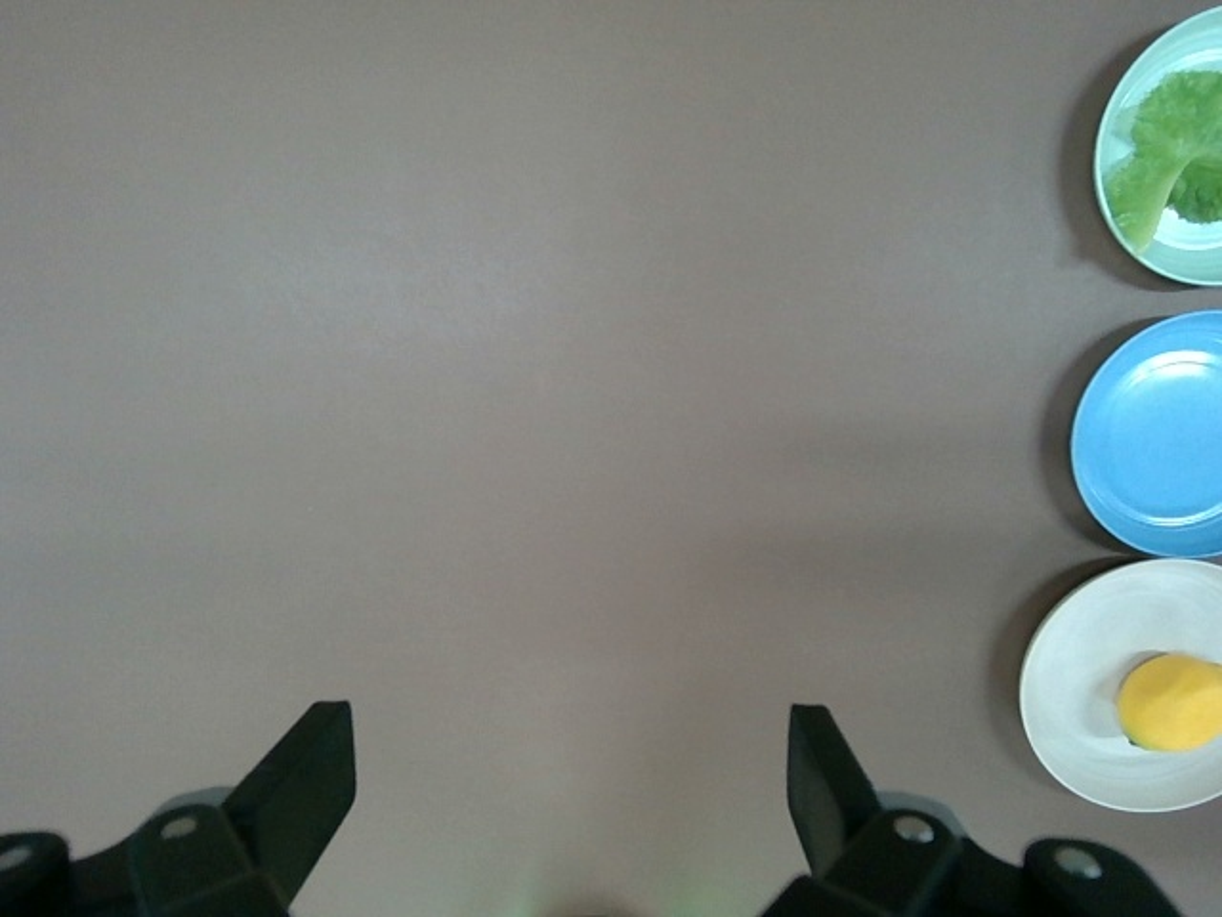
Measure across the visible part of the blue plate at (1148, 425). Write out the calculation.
Real size ~ 17.9 cm
Opposite edges: (1146, 329), (1146, 551)
Apparent size = 551 - 329 = 222 px
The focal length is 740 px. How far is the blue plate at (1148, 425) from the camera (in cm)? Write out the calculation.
Depth = focal length * real size / apparent size = 740 * 17.9 / 222 = 59.7 cm
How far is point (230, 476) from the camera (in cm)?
64.3
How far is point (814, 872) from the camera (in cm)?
12.1
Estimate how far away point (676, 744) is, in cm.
66.6
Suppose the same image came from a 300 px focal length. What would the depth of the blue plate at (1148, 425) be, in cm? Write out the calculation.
Depth = focal length * real size / apparent size = 300 * 17.9 / 222 = 24.2 cm
